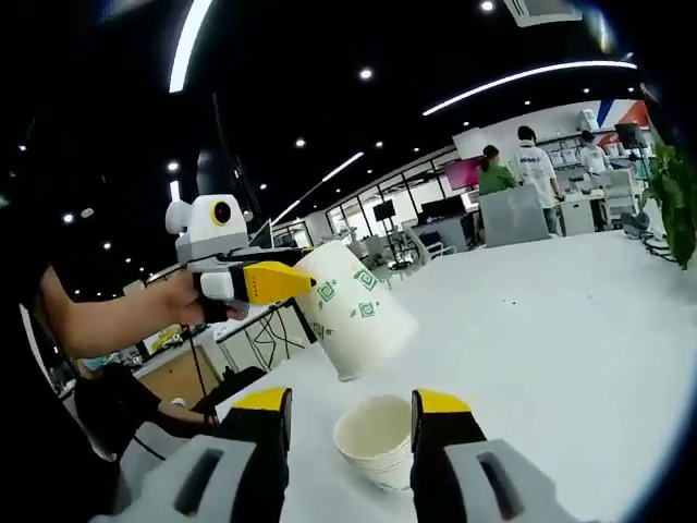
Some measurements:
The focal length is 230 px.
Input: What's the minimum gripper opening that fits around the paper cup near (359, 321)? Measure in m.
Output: Roughly 0.054 meters.
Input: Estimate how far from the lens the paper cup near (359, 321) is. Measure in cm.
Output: Roughly 13.6 centimeters.
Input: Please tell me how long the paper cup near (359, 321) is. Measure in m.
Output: Roughly 0.082 meters.
